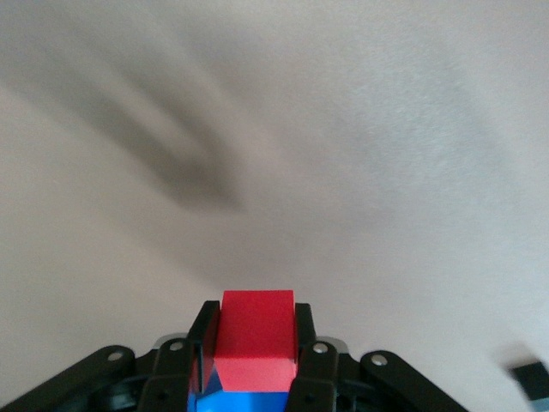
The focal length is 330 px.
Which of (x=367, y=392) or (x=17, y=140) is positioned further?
(x=17, y=140)

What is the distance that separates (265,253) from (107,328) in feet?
0.608

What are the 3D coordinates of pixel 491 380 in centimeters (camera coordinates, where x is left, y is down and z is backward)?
(-24.5, 19.5, -37.6)

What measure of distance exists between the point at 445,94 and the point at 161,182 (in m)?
0.171

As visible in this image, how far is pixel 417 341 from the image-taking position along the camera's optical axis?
323 mm

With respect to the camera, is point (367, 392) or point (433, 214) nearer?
point (367, 392)

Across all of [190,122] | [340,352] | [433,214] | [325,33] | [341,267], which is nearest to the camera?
[340,352]

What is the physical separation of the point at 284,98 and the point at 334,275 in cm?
14.8

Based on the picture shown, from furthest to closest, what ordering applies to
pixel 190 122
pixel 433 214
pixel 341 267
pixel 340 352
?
pixel 341 267, pixel 433 214, pixel 190 122, pixel 340 352

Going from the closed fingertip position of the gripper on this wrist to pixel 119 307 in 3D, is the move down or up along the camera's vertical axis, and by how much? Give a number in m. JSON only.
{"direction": "down", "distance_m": 0.025}

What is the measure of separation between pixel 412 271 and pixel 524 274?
0.091 meters

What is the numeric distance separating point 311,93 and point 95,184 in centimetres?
14.8

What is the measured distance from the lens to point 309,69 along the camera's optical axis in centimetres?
16.6

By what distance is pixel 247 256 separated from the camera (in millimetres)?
251

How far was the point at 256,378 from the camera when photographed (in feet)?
0.479

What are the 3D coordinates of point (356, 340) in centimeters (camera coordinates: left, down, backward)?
(-7.7, 12.7, -32.2)

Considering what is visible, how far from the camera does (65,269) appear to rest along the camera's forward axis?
263 mm

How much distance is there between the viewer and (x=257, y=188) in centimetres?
21.2

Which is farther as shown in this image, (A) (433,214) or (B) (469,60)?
(A) (433,214)

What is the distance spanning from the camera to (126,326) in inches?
12.36

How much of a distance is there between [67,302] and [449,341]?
14.06 inches

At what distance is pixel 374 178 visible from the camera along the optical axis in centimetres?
20.6

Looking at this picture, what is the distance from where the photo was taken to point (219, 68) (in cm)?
16.6

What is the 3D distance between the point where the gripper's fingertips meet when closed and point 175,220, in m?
0.105

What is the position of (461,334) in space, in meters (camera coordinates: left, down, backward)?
(-0.177, 0.119, -0.316)

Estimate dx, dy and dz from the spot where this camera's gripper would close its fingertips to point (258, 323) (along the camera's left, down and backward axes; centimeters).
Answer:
(-0.2, -1.3, 1.9)

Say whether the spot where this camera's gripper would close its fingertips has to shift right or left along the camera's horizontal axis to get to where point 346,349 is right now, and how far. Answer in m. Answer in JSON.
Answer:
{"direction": "right", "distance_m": 0.037}
